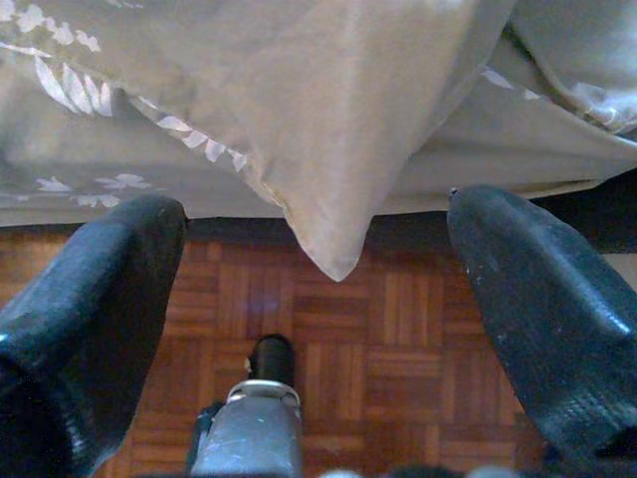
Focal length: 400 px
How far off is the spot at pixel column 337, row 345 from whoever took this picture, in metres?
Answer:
Estimated at 0.797 m.
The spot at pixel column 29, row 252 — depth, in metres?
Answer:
Roughly 0.634 m from the viewpoint.
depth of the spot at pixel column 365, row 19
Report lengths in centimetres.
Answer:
About 14.4 cm.
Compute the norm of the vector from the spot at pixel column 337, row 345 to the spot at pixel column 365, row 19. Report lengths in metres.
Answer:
0.716 m or so.
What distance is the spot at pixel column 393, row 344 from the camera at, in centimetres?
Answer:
It's 79.8 cm away.
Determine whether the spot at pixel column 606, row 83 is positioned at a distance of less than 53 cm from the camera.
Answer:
yes
